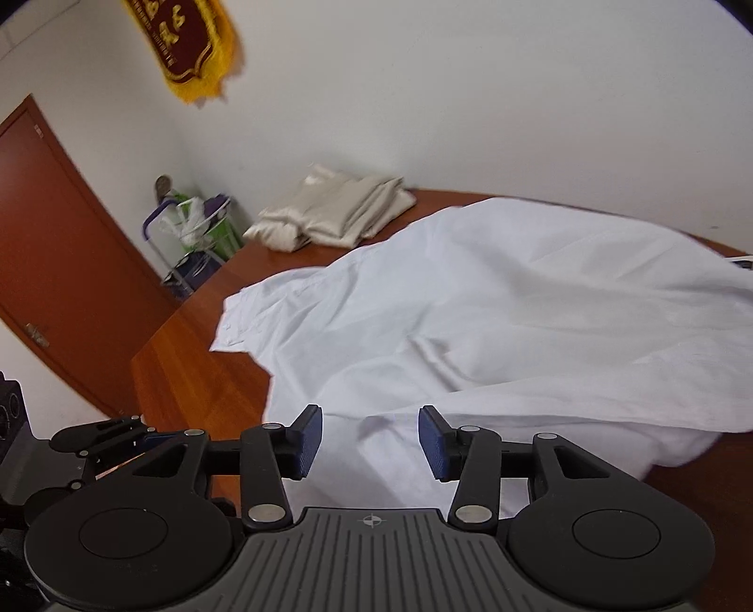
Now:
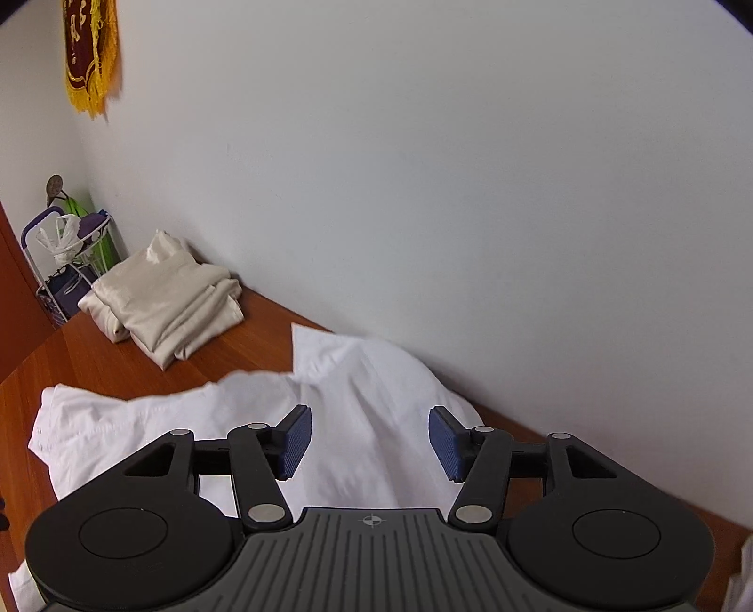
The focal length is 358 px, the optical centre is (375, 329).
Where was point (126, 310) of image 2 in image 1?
[306, 215]
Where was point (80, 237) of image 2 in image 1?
[207, 215]
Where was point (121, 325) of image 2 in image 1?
[300, 231]
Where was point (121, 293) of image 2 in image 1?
[296, 206]
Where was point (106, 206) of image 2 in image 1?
[225, 187]
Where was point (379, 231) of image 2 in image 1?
[510, 102]
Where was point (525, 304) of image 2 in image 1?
[612, 124]
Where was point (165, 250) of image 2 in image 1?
[325, 174]
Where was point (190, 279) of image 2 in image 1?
[359, 185]
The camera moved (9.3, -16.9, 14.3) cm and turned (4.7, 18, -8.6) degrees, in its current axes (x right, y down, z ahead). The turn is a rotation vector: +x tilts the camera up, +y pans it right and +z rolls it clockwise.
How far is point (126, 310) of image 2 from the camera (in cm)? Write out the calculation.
Same point in image 1: (306, 215)
Lens distortion: too large to triangulate
Depth ≈ 46.0 cm
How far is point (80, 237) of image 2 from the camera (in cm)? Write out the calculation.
Same point in image 1: (207, 215)
Lens distortion: too large to triangulate
Depth ≈ 105.0 cm
